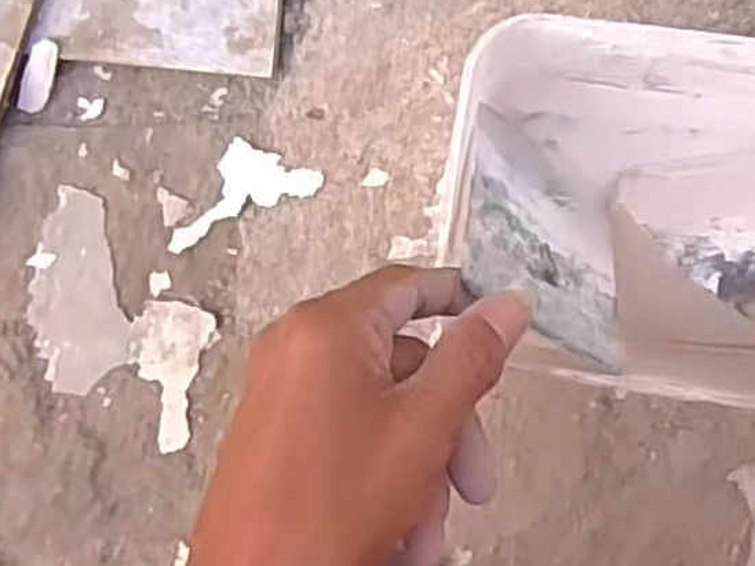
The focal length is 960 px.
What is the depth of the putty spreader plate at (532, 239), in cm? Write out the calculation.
Endpoints: (479, 104), (619, 372)
Physical size ~ 12.2 cm
Size in the image = sqrt((619 - 479)**2 + (372 - 104)**2) = 302 px
Depth = focal length * physical size / size in the image = 960 * 12.2 / 302 = 38.8 cm
